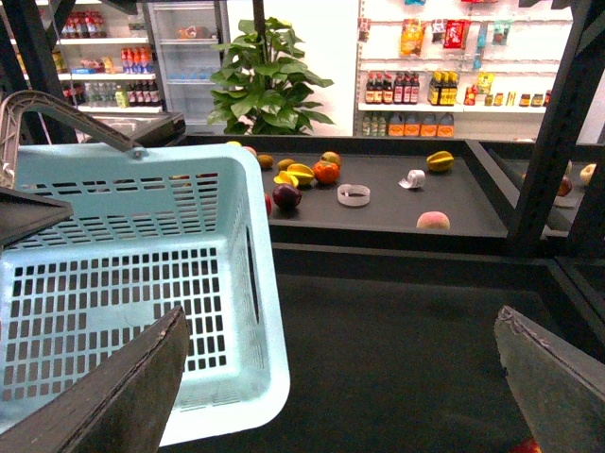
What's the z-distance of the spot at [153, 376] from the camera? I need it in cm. 8.0 cm
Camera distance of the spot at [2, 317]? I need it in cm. 47.9 cm
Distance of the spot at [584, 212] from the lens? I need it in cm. 75.6 cm
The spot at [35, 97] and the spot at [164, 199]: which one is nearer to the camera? The spot at [35, 97]
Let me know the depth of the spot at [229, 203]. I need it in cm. 48.2 cm
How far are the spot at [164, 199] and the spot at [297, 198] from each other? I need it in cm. 69.1 cm
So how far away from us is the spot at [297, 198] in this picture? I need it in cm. 112.7 cm
